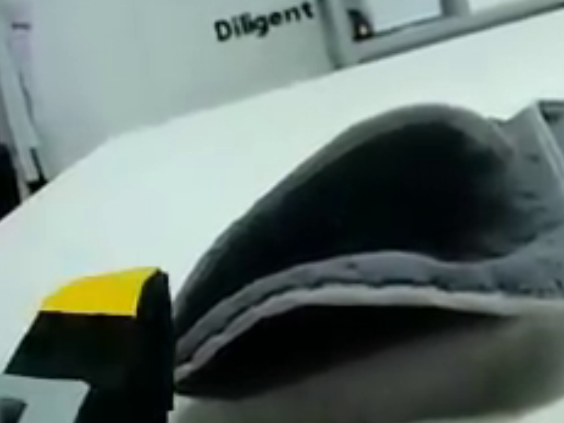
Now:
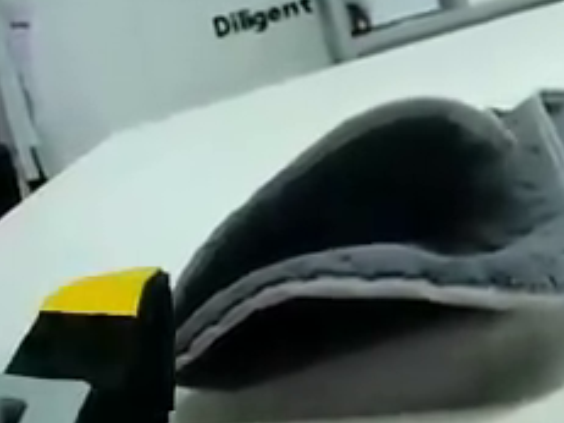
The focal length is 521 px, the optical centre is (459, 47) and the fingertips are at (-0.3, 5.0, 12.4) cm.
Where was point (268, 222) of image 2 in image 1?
[270, 231]
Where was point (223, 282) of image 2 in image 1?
[227, 290]
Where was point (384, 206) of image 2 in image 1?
[389, 214]
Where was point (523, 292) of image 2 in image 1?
[531, 297]
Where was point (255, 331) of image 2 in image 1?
[259, 339]
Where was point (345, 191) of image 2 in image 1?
[349, 199]
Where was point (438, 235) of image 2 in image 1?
[441, 244]
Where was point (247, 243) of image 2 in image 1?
[250, 251]
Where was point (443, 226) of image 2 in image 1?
[446, 234]
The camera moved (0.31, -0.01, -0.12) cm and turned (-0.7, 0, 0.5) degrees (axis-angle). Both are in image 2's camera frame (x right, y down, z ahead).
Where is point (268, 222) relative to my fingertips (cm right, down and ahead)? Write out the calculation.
Match in image 1: (270, 231)
Lens distortion: too large to triangulate
Estimated depth ≈ 16.2 cm
Right of the camera ≈ -6.5 cm
Down from the camera ≈ 6.0 cm
Offset = (right, down, depth) - fingertips = (-6.5, 6.0, 16.2) - (-0.3, 5.0, 12.4) = (-6.2, 1.0, 3.8) cm
Between the fingers? no
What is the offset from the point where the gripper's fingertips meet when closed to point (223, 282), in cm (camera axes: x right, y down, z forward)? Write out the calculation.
Match in image 1: (227, 290)
Lens distortion: too large to triangulate
Estimated depth ≈ 15.5 cm
Right of the camera ≈ -8.2 cm
Down from the camera ≈ 8.2 cm
Offset = (right, down, depth) - fingertips = (-8.2, 8.2, 15.5) - (-0.3, 5.0, 12.4) = (-7.9, 3.2, 3.1) cm
Between the fingers? no
